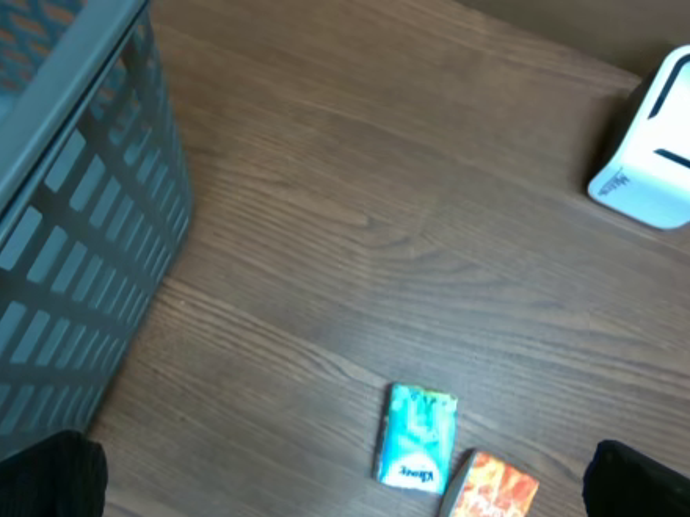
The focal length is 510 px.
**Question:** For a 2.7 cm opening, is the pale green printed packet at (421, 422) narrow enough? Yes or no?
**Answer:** No.

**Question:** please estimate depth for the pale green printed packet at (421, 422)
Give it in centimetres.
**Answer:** 39 cm.

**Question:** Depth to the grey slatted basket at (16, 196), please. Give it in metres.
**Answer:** 0.16 m.

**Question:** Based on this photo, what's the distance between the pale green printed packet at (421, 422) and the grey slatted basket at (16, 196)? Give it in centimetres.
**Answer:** 31 cm.

